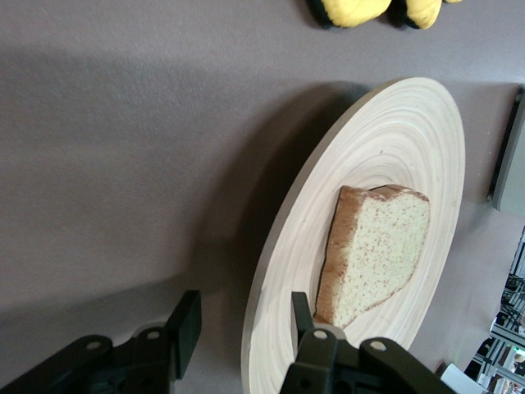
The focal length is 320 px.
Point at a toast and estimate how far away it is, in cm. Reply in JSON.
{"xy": [376, 250], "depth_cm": 25.6}
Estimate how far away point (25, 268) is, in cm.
12.3
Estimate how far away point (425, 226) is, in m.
0.309
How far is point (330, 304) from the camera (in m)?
0.237
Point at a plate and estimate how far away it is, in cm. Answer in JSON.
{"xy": [368, 139], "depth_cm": 21.3}
